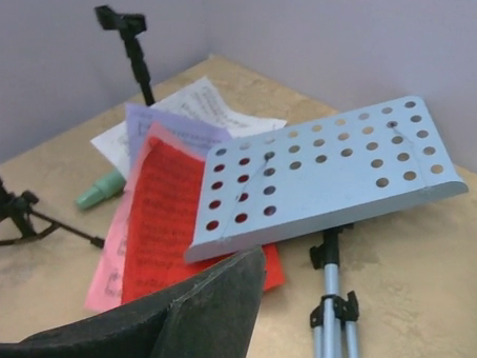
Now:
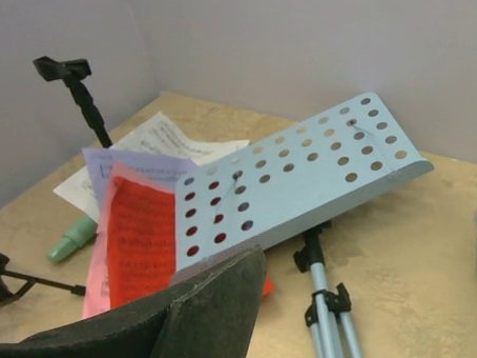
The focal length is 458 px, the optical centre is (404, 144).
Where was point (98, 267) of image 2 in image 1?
[119, 225]
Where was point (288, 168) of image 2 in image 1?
[320, 160]
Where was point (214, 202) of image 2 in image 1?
[242, 179]
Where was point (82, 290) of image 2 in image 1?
[101, 243]
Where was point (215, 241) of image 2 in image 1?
[236, 220]
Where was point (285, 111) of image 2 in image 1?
[327, 97]
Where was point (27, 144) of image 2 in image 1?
[75, 86]
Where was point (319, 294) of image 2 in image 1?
[329, 298]
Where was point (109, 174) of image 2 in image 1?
[146, 133]
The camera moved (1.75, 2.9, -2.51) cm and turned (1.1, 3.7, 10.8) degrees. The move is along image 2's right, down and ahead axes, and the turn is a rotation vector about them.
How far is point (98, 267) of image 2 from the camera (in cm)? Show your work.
Same point in image 1: (119, 225)
Lens distortion: small
With the camera's turn undone = (119, 225) rotated by (-1.1, -3.7, -10.8) degrees = (97, 295)
Parallax in y = 295 - 267 = 28 px
Pixels from centre = 295 - 144 = 151 px
Depth = (focal length * move down - pixels from centre * move ahead) / parallax = (458 * 2.9 - 151 * (-2.51)) / 28 = (1328.2 - (-379.01)) / 28 = 1707.21 / 28 = 61.0 cm
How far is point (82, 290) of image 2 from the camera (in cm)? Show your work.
Same point in image 1: (101, 243)
Lens distortion: too large to triangulate
Depth by eye: about 64.6 cm
